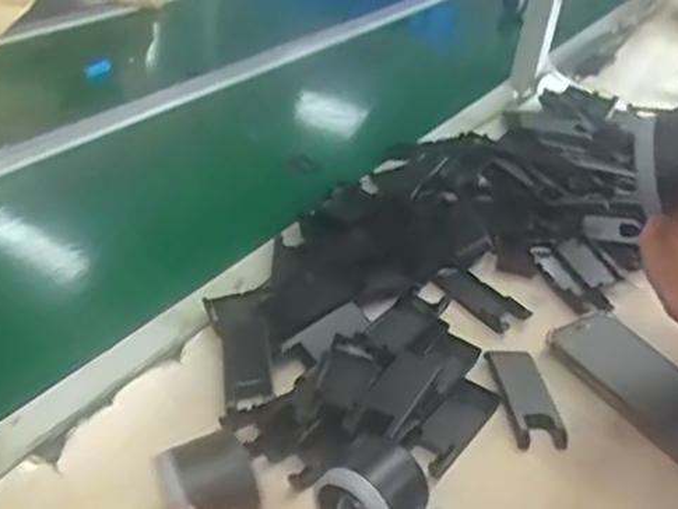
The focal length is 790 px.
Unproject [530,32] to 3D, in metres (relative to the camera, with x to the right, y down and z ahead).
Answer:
(0.307, -0.356, 1.278)

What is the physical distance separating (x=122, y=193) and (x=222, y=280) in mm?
1106

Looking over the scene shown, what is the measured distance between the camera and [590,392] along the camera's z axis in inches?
26.30

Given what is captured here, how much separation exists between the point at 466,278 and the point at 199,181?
1.05 meters

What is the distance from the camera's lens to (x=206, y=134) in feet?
5.43

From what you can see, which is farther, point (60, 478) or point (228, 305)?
point (228, 305)

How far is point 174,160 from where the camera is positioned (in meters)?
1.71

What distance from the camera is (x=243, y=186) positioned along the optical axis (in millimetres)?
1688

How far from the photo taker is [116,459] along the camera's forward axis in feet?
1.77

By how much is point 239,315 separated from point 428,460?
0.21m

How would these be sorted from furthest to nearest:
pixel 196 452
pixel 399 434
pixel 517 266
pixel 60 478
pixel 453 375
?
pixel 517 266 > pixel 453 375 > pixel 399 434 > pixel 60 478 > pixel 196 452

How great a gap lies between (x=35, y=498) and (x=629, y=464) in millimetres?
432

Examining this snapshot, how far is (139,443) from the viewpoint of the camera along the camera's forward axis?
551 millimetres

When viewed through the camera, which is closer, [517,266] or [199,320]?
[199,320]

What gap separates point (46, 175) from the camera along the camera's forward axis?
69.37 inches

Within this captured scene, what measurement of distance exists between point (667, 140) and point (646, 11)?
1.40 metres

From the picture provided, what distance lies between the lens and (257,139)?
1623mm

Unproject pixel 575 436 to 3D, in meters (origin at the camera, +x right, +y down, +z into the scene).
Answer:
(0.184, 0.143, 0.623)

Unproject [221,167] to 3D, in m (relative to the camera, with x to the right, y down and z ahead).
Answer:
(-0.253, -0.188, 1.685)

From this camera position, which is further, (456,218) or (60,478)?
(456,218)

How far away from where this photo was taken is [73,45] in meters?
1.36

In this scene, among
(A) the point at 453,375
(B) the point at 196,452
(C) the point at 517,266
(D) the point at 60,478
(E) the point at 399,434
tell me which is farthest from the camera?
(C) the point at 517,266

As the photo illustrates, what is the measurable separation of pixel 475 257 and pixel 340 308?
7.19 inches
